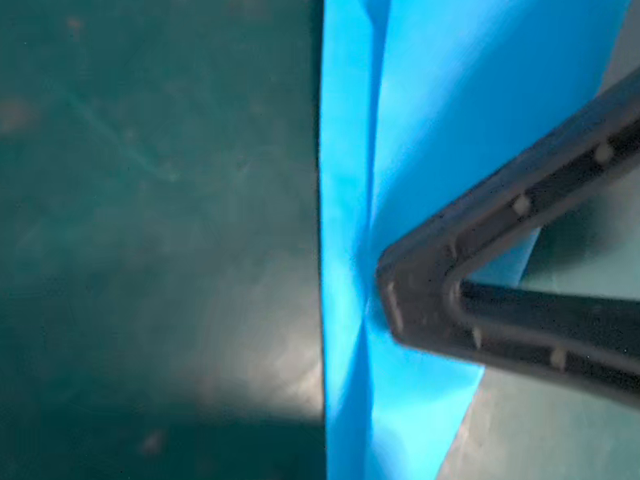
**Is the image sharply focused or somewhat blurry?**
Somewhat blurry

**From the camera, how far is point [449, 367]? Roughly is fine.**
4 inches

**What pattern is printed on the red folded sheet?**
The sheet is blue and plain, not red or patterned.

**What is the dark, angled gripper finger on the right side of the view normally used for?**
It is used for grasping and holding objects.

